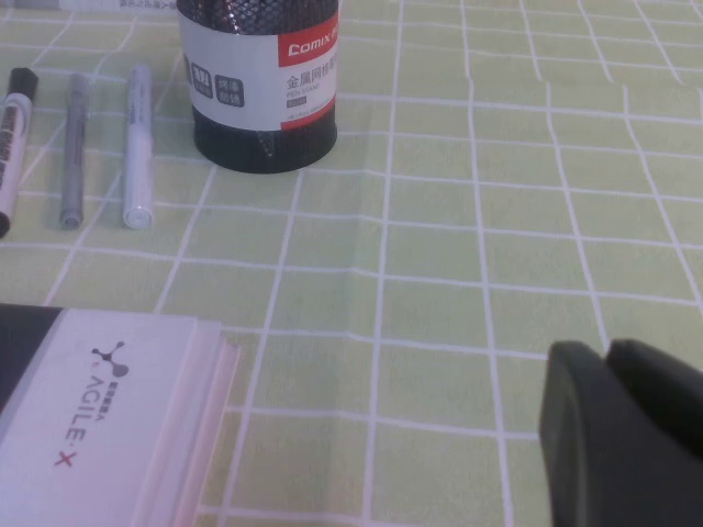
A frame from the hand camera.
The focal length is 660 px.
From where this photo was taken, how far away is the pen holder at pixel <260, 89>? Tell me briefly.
Its depth is about 0.326 m.
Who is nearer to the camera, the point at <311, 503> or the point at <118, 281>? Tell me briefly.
It looks like the point at <311, 503> is nearer.
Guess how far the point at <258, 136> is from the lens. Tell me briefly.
Estimated at 0.345 m.
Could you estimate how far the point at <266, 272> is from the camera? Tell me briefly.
0.305 m or so.
